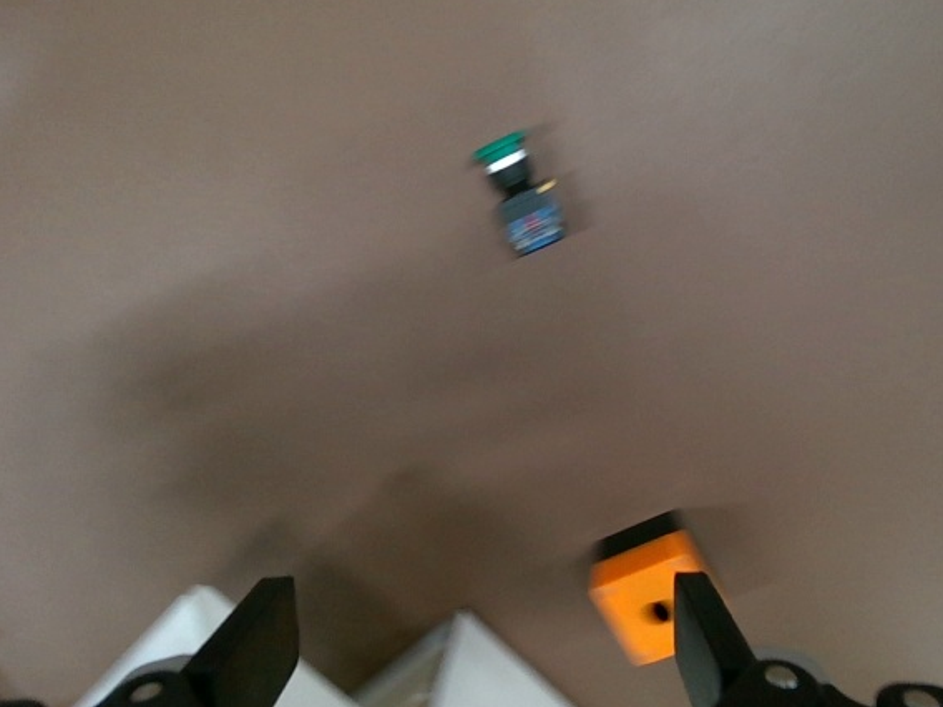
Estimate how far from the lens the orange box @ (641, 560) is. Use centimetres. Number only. 48.4
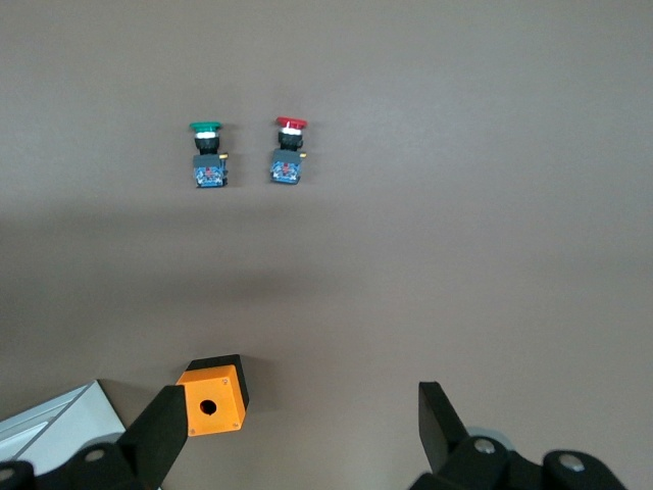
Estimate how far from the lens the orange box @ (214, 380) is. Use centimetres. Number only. 50.5
